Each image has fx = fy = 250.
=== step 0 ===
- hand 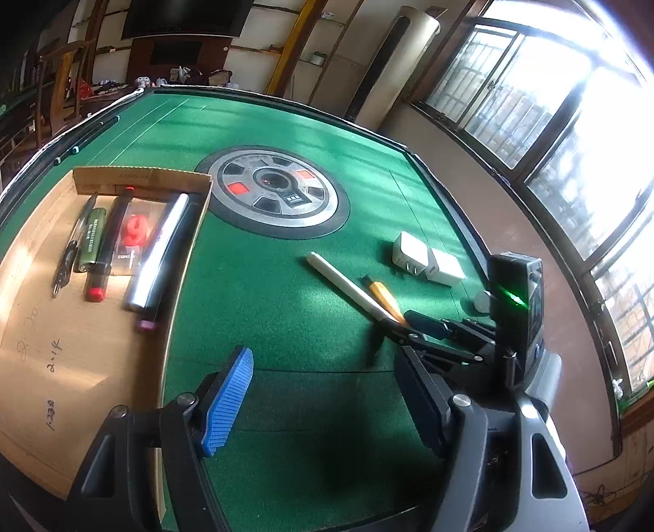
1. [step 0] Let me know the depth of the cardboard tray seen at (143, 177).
207 mm
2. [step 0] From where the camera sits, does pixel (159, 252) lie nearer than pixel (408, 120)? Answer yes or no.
yes
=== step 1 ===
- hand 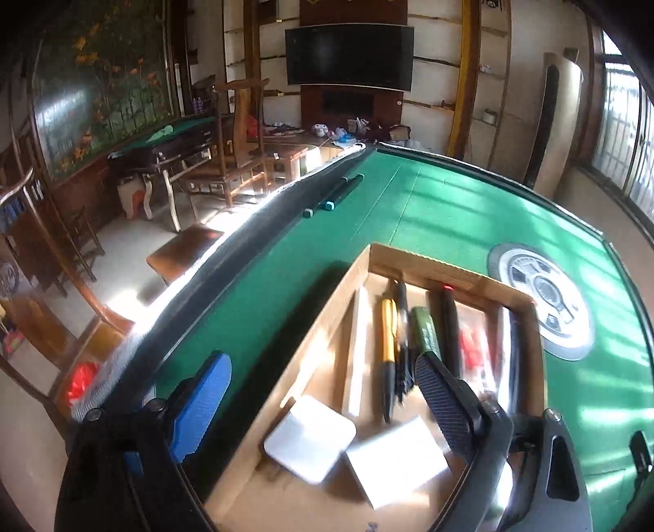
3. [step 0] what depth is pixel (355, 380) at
207 mm
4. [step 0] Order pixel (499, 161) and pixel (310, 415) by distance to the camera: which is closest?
pixel (310, 415)
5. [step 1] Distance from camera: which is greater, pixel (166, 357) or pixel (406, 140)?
pixel (406, 140)
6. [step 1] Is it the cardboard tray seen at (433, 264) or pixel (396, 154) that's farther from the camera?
pixel (396, 154)
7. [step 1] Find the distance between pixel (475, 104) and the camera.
1450 mm
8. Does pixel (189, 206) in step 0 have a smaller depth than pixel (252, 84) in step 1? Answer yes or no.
yes
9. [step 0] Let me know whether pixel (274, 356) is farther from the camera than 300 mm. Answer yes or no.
no
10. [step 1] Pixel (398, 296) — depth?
238 mm
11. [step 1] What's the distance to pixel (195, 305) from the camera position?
240 mm
